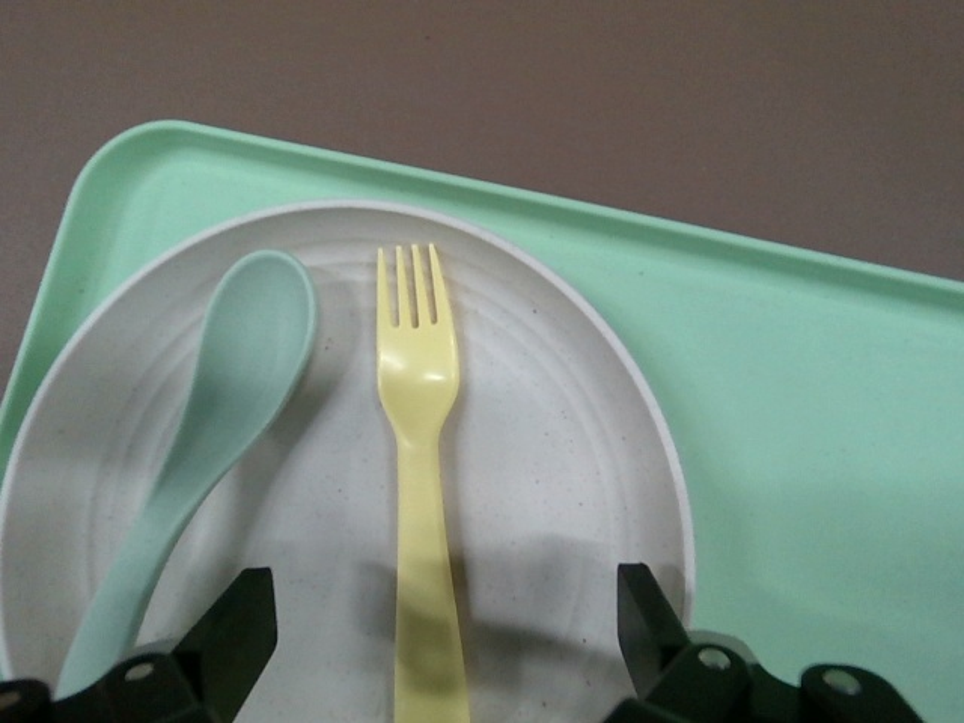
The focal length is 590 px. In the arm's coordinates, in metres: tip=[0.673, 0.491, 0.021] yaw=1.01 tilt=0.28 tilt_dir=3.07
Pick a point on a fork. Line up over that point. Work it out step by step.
Fork: pixel (416, 345)
Going straight down, the gripper lands at: (450, 572)
Gap right in the image ≈ -0.010 m
Gap up in the image ≈ 0.067 m
Image right, in the arm's axes = (cos(yaw), sin(yaw)) = (cos(1.01), sin(1.01)) = (0.532, 0.847)
Image up, in the arm's axes = (-sin(yaw), cos(yaw)) = (-0.847, 0.532)
Move = gap right * image right + gap up * image up = -0.010 * (0.532, 0.847) + 0.067 * (-0.847, 0.532) = (-0.062, 0.027) m
Goal = tip + move = (0.673, 0.491) + (-0.062, 0.027) = (0.611, 0.518) m
Length of the move = sqrt((-0.062)^2 + 0.027^2) = 0.068 m
Already lined up (within 0.02 m)? 0.068 >= 0.02, so no
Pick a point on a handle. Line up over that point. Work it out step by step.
Handle: pixel (430, 666)
Going straight down, the gripper lands at: (450, 572)
Gap right in the image ≈ -0.007 m
Gap up in the image ≈ -0.025 m
Image right, in the arm's axes = (cos(yaw), sin(yaw)) = (cos(1.01), sin(1.01)) = (0.532, 0.847)
Image up, in the arm's axes = (-sin(yaw), cos(yaw)) = (-0.847, 0.532)
Move = gap right * image right + gap up * image up = -0.007 * (0.532, 0.847) + (-0.025) * (-0.847, 0.532) = (0.017, -0.019) m
Goal = tip + move = (0.673, 0.491) + (0.017, -0.019) = (0.690, 0.472) m
Length of the move = sqrt(0.017^2 + (-0.019)^2) = 0.025 m
Already lined up (within 0.02 m)? 0.025 >= 0.02, so no
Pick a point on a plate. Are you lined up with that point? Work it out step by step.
Plate: pixel (564, 478)
Going straight down, the gripper lands at: (450, 572)
Gap right in the image ≈ 0.033 m
Gap up in the image ≈ 0.027 m
Image right, in the arm's axes = (cos(yaw), sin(yaw)) = (cos(1.01), sin(1.01)) = (0.532, 0.847)
Image up, in the arm's axes = (-sin(yaw), cos(yaw)) = (-0.847, 0.532)
Move = gap right * image right + gap up * image up = 0.033 * (0.532, 0.847) + 0.027 * (-0.847, 0.532) = (-0.005, 0.042) m
Goal = tip + move = (0.673, 0.491) + (-0.005, 0.042) = (0.668, 0.533) m
Length of the move = sqrt((-0.005)^2 + 0.042^2) = 0.042 m
Lined up (within 0.02 m)? 0.042 >= 0.02, so no
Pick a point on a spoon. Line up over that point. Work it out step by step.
Spoon: pixel (262, 315)
Going straight down, the gripper lands at: (450, 572)
Gap right in the image ≈ -0.056 m
Gap up in the image ≈ 0.077 m
Image right, in the arm's axes = (cos(yaw), sin(yaw)) = (cos(1.01), sin(1.01)) = (0.532, 0.847)
Image up, in the arm's axes = (-sin(yaw), cos(yaw)) = (-0.847, 0.532)
Move = gap right * image right + gap up * image up = -0.056 * (0.532, 0.847) + 0.077 * (-0.847, 0.532) = (-0.095, -0.006) m
Goal = tip + move = (0.673, 0.491) + (-0.095, -0.006) = (0.578, 0.485) m
Length of the move = sqrt((-0.095)^2 + (-0.006)^2) = 0.095 m
Already lined up (within 0.02 m)? 0.095 >= 0.02, so no
